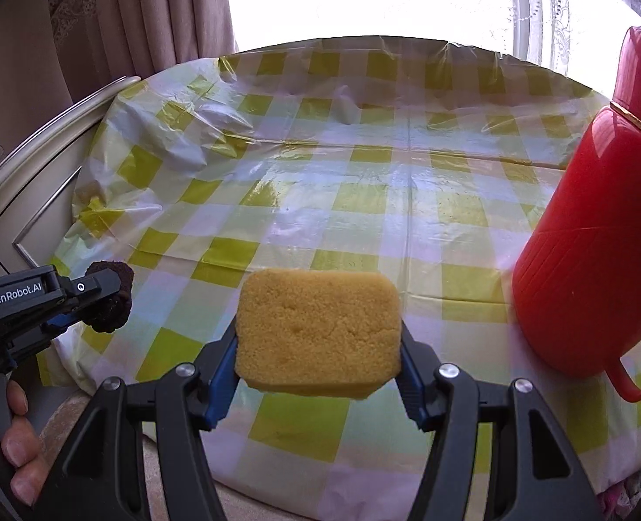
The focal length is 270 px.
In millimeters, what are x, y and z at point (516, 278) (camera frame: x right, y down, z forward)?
(157, 16, 174)

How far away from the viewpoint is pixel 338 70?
411mm

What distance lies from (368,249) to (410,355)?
15.8 cm

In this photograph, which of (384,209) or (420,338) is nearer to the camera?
(420,338)

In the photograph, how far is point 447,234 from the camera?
0.776ft

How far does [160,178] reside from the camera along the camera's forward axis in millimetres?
334

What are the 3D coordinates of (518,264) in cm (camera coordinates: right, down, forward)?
(16.4, 0.5, 17.9)

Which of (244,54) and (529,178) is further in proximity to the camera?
(244,54)

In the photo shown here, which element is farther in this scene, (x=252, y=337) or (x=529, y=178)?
(x=529, y=178)

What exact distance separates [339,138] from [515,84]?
0.363m

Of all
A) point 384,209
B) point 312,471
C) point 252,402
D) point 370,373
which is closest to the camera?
point 370,373

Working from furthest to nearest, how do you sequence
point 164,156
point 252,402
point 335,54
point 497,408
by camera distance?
point 335,54 > point 164,156 > point 252,402 > point 497,408

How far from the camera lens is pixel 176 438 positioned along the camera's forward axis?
0.047m

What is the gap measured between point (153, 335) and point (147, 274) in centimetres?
8.1

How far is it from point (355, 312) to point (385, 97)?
0.450 m

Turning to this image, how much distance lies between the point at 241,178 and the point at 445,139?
0.314 meters

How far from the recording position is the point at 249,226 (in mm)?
278

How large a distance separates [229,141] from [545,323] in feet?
1.535

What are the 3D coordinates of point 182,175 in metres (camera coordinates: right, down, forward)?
(-0.208, -0.127, 0.355)

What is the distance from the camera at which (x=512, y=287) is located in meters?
0.186

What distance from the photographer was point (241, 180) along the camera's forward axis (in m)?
0.345

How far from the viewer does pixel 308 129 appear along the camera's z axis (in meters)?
0.408

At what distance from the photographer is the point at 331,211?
0.277 m
